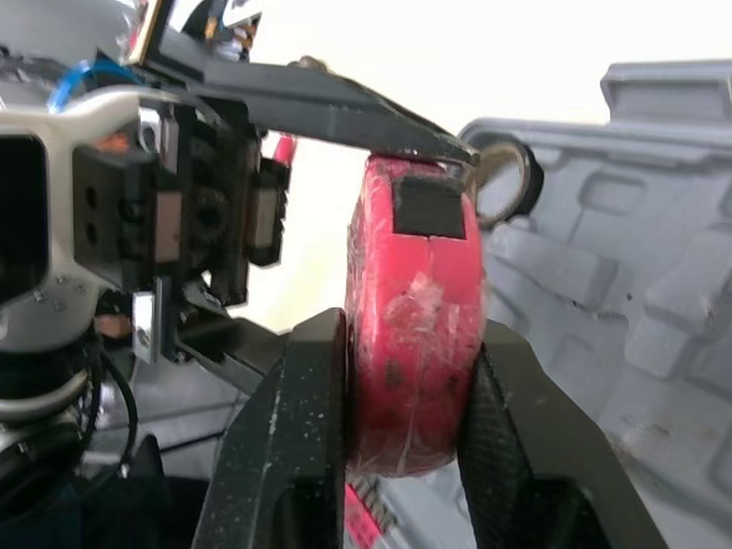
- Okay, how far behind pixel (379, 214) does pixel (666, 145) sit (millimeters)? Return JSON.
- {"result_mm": 79}
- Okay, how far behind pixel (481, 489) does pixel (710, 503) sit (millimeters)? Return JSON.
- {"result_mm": 67}
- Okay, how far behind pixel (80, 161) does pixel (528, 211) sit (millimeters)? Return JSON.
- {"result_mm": 90}
